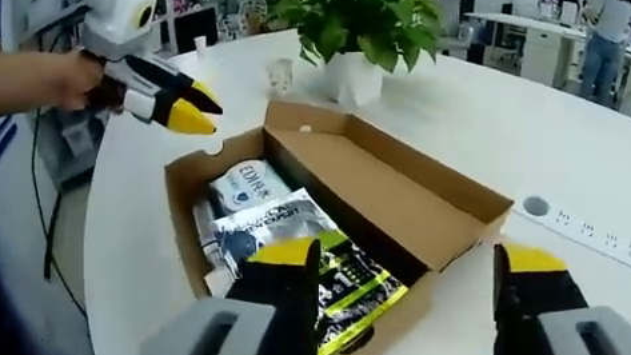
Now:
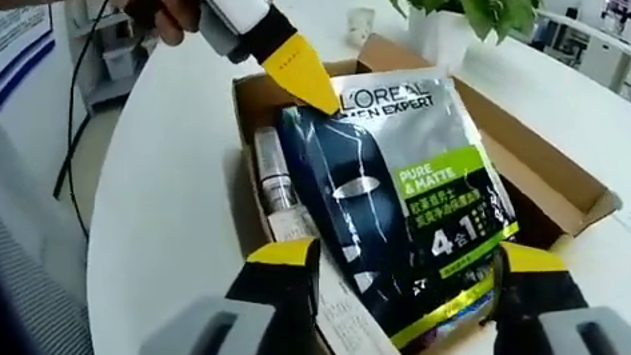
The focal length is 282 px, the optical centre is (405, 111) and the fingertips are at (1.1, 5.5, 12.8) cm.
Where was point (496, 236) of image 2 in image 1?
[372, 282]
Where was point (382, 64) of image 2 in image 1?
[285, 126]
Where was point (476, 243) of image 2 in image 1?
[352, 289]
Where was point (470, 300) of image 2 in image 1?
[358, 330]
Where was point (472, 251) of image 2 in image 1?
[349, 295]
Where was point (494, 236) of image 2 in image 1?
[369, 282]
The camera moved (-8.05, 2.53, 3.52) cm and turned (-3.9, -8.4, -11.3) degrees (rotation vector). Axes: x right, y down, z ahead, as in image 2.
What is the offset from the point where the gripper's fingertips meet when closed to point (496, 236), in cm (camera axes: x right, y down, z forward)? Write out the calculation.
Same point in image 1: (372, 282)
Lens distortion: too large to triangulate
Depth: about 15.9 cm
Right of the camera: about 5.8 cm
Down from the camera: about 7.9 cm
Offset = (right, down, depth) - fingertips = (5.8, 7.9, 15.9) - (1.1, 5.5, 12.8) = (4.7, 2.4, 3.1) cm
Between the fingers? no
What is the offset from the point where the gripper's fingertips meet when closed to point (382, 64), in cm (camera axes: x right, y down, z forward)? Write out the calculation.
Same point in image 1: (285, 126)
Lens distortion: too large to triangulate
Depth: about 36.1 cm
Right of the camera = (x - centre x) * depth / focal length = (382 - 405) * 36.1 / 282 = -2.9 cm
Down from the camera = (y - centre y) * depth / focal length = (64 - 111) * 36.1 / 282 = -6.0 cm
Offset = (right, down, depth) - fingertips = (-2.9, -6.0, 36.1) - (1.1, 5.5, 12.8) = (-4.0, -11.5, 23.3) cm
Between the fingers? no
